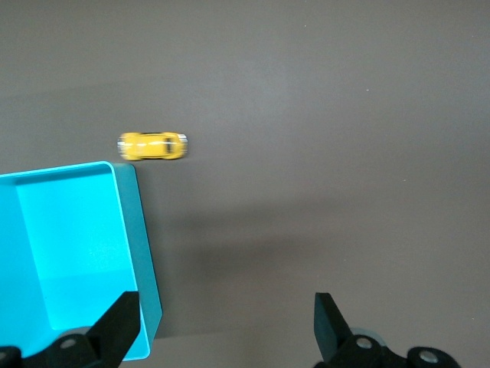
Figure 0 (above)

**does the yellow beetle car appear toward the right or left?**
Left

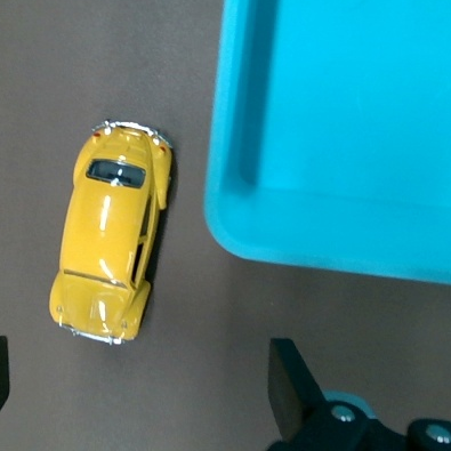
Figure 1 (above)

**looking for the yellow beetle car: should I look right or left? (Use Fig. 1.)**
Left

